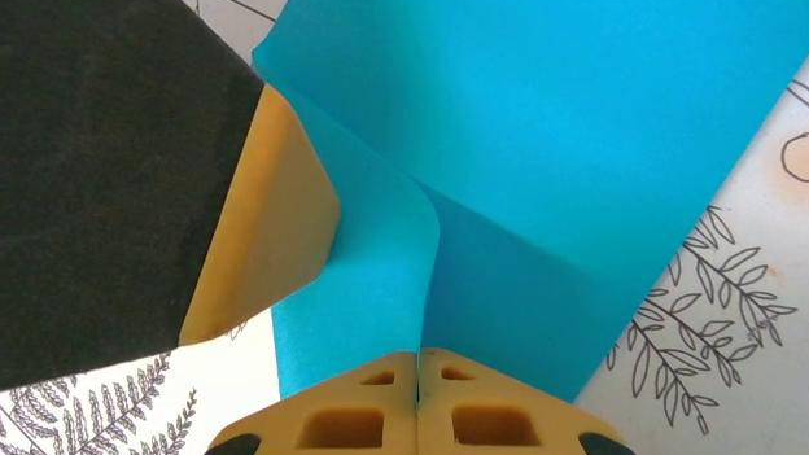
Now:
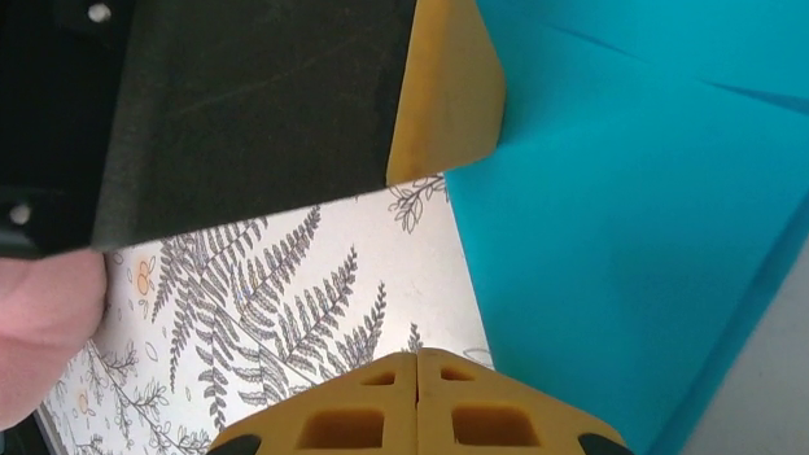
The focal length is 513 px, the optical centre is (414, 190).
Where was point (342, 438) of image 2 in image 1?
on the gripper
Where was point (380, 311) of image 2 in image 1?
[187, 420]
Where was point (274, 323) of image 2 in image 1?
[57, 419]
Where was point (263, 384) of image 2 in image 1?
out of view
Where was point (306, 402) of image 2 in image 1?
on the gripper
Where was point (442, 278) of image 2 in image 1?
[258, 393]
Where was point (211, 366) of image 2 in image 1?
out of view
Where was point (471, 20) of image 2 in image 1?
[315, 167]
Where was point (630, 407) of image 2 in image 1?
out of view
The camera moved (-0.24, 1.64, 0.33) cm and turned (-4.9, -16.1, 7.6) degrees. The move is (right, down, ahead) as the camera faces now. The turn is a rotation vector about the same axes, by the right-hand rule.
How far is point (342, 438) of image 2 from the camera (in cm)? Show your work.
Match in image 1: it moves with the camera, so can't triangulate
Depth ≈ 7.4 cm
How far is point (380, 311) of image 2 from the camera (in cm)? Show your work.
Match in image 1: (187, 420)
Lens distortion: small
With the camera's turn undone = (187, 420) rotated by (4.9, 16.1, -7.6) degrees = (374, 371)
Shift in y = 371 - 311 = 60 px
Pixels from centre = 371 - 190 = 181 px
Depth = (focal length * move down - pixels from centre * move ahead) / shift = (513 * 1.64 - 181 * 0.33) / 60 = (841.32 - 59.73) / 60 = 781.59 / 60 = 13.0 cm
